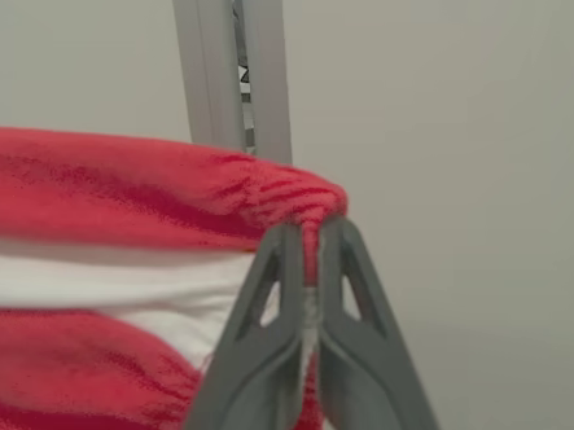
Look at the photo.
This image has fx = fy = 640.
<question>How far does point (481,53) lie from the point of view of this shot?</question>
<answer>0.385 meters.</answer>
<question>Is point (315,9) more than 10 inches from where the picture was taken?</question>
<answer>Yep.</answer>
